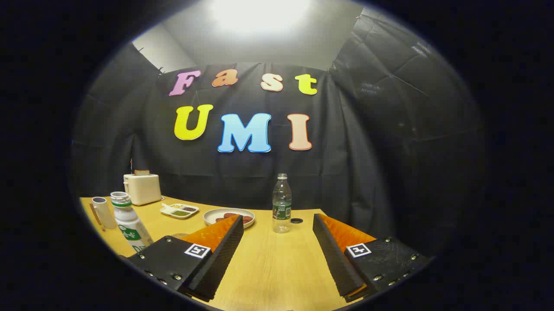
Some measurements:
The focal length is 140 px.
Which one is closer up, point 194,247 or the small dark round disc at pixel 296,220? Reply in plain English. Of point 194,247 and the small dark round disc at pixel 296,220, the camera is closer to point 194,247.
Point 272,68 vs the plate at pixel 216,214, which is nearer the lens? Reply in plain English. Comparing how far point 272,68 and the plate at pixel 216,214 are from the camera, the nearer is the plate at pixel 216,214.
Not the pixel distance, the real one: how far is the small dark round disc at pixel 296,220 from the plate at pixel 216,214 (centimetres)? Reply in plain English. The vector from the small dark round disc at pixel 296,220 to the plate at pixel 216,214 has a length of 32.9 cm.
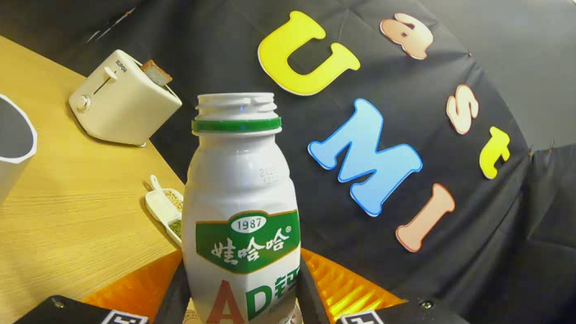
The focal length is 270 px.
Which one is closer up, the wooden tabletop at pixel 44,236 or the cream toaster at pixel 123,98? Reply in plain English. Of the wooden tabletop at pixel 44,236 and the cream toaster at pixel 123,98, the camera is closer to the wooden tabletop.
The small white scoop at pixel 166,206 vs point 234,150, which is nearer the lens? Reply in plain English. Comparing how far the small white scoop at pixel 166,206 and point 234,150 are from the camera, the nearer is point 234,150.
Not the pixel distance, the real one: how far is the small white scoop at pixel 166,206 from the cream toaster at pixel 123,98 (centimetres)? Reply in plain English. The vector from the small white scoop at pixel 166,206 to the cream toaster at pixel 123,98 has a length of 27.2 cm.
